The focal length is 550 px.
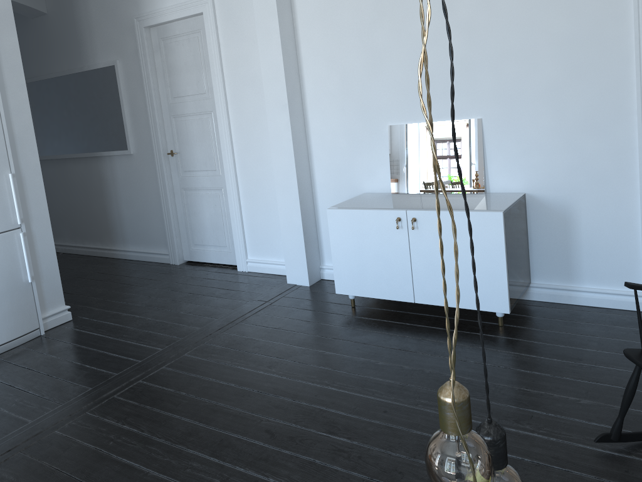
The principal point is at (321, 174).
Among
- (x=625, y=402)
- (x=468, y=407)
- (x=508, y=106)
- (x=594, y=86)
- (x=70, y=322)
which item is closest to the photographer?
(x=468, y=407)

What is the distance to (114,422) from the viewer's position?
2761mm

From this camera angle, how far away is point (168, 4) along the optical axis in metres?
5.08

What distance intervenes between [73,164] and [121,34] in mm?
1737

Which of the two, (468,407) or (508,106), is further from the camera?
(508,106)

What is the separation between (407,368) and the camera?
9.77 feet

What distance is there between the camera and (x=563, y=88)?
339 cm

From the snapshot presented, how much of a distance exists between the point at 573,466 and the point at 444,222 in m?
1.52

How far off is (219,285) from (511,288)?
5254mm

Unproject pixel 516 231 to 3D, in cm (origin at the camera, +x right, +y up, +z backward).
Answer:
(306, -88, -863)

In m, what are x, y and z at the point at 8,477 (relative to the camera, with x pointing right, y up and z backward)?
(-1.37, -1.32, -2.41)

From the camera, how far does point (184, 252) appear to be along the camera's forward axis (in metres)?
5.61

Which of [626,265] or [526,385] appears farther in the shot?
[626,265]

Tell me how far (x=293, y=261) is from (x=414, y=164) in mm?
1308

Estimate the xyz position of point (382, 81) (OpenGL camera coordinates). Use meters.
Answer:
(0.45, 0.69, -4.04)

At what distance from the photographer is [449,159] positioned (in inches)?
151

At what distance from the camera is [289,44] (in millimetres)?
4319

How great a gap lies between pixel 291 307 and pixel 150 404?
4.50ft

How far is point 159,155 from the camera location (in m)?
5.45

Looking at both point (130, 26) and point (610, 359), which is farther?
point (130, 26)

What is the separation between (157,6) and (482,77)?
315 cm

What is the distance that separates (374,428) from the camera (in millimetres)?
2467

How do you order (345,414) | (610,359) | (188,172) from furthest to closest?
(188,172)
(610,359)
(345,414)
